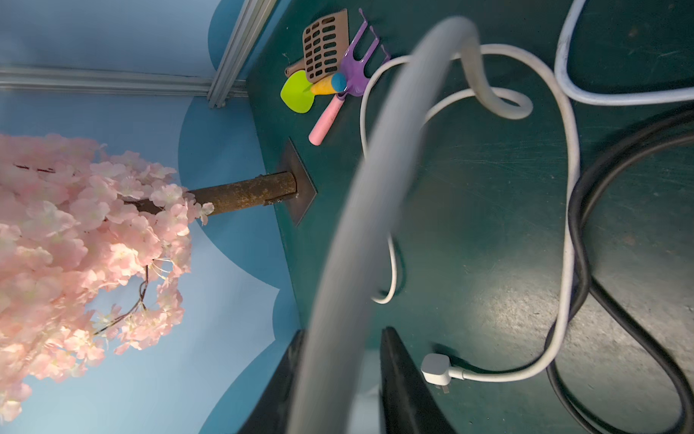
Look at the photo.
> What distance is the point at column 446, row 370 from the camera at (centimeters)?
Approx. 34.0 cm
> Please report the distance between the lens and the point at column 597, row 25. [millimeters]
Approx. 183 mm
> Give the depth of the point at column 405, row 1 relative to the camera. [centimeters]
Approx. 28.8 cm
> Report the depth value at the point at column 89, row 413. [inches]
Approx. 20.4 in
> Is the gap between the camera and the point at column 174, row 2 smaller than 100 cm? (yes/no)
Yes
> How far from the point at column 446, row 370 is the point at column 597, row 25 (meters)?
Approx. 0.353 m
